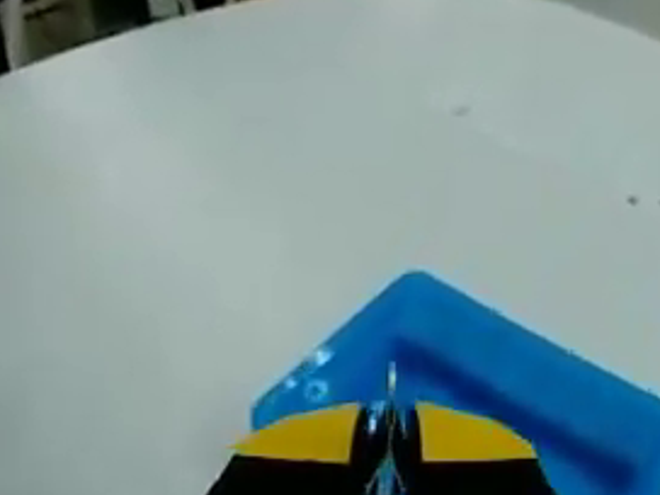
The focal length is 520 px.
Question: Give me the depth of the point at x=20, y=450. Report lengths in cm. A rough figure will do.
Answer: 23 centimetres, roughly.

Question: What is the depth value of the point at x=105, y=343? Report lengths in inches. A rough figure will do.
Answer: Depth: 12 inches.

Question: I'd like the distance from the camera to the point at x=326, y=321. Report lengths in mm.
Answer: Approximately 313 millimetres.

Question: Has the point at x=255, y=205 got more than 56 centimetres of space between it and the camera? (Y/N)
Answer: N

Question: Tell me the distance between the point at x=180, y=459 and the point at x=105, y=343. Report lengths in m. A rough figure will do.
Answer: It comes to 0.09 metres.

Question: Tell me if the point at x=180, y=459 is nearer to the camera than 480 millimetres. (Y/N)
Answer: Y

